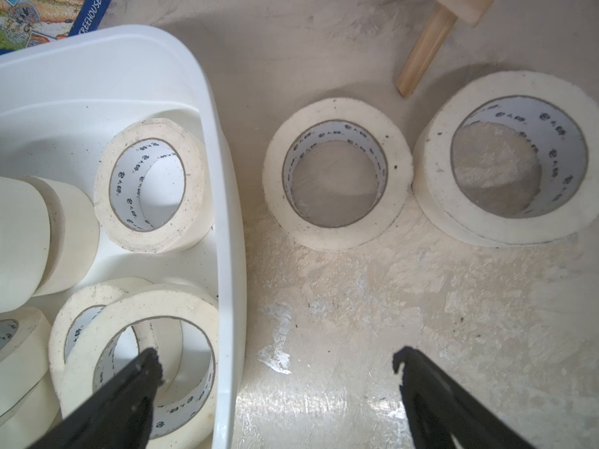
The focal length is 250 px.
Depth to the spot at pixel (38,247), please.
Around 20.8 cm.
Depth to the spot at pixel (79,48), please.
Around 18.1 cm.
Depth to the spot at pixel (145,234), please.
Around 21.5 cm.
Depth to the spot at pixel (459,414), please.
Around 7.0 cm.
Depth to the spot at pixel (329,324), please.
Around 22.7 cm.
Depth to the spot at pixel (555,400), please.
Around 20.2 cm.
